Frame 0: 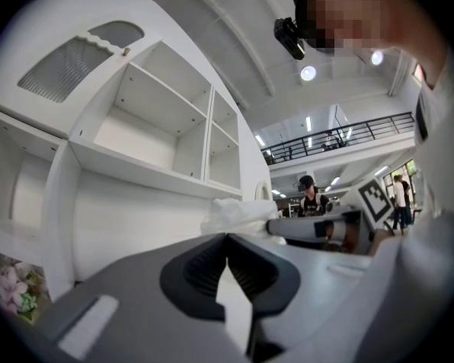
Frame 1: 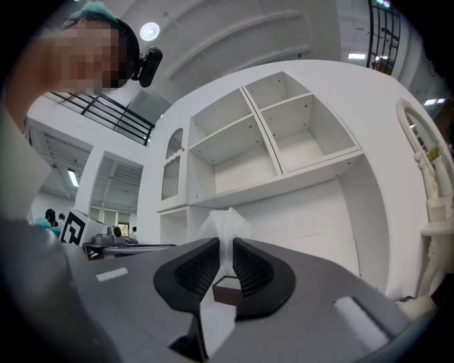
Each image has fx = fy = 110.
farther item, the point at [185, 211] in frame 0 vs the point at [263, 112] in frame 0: point at [263, 112] in frame 0
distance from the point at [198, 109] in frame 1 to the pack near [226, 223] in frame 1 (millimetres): 1552
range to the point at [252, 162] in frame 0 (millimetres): 1564
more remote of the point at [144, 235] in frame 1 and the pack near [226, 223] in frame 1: point at [144, 235] in frame 1
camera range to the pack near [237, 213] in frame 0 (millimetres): 146
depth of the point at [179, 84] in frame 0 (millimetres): 537
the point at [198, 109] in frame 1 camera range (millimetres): 1228
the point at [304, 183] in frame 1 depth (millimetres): 386
